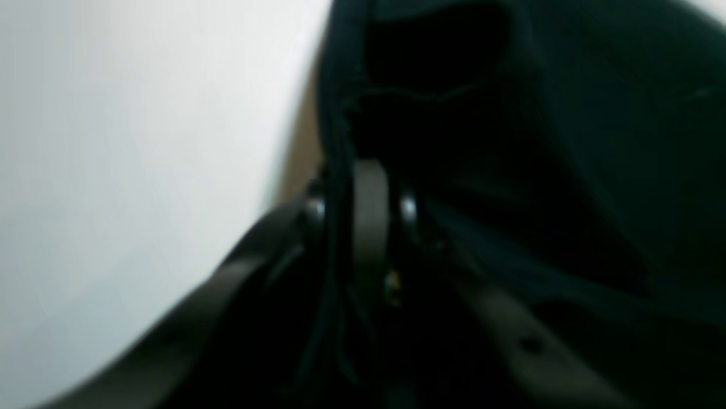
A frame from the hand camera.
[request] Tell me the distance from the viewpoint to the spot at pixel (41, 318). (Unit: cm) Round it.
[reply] 13 cm.
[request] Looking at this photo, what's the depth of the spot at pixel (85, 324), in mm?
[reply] 129 mm.
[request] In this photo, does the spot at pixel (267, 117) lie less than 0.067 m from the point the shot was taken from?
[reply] No.
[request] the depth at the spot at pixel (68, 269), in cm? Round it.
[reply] 13 cm.
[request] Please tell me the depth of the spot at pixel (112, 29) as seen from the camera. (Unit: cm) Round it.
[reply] 14 cm.
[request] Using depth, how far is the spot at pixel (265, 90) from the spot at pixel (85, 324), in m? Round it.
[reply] 0.10 m.
